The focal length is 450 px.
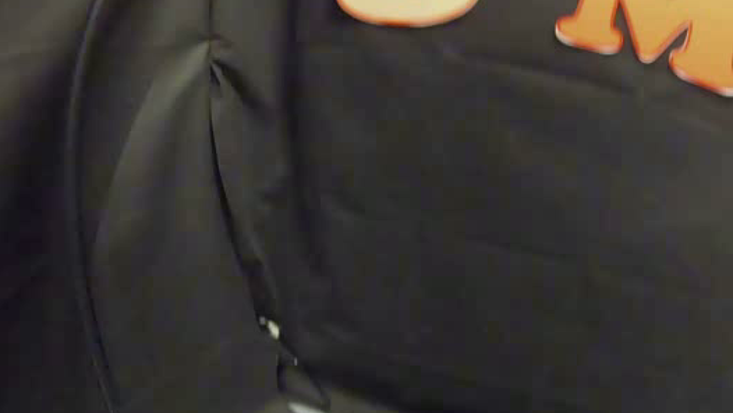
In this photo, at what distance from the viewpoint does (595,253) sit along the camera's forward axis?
0.717 m

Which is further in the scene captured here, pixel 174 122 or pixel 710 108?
pixel 174 122

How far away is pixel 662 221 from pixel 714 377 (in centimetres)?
35.4

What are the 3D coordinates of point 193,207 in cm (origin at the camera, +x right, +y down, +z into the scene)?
(-36.2, -1.6, 88.9)

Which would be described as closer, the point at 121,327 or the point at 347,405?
the point at 121,327

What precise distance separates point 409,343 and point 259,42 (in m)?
0.789

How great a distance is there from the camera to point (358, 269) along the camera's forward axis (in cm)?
94.6

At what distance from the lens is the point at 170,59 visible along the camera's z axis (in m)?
0.785

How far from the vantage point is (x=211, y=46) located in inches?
32.54

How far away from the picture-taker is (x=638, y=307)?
671 mm

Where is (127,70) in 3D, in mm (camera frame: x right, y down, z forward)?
(-447, -316, 716)

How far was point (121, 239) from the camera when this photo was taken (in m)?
0.745

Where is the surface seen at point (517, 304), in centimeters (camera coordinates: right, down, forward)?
(29.2, 21.0, 80.4)

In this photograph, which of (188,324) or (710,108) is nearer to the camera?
(710,108)

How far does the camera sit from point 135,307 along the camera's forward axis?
2.511 feet

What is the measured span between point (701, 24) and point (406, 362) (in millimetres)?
1035

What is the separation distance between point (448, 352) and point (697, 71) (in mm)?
829

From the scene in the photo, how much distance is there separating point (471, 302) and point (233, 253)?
0.540 m

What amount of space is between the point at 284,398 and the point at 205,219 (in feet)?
1.902

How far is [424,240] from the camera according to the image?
0.880 m

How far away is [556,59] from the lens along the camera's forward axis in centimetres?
69.6
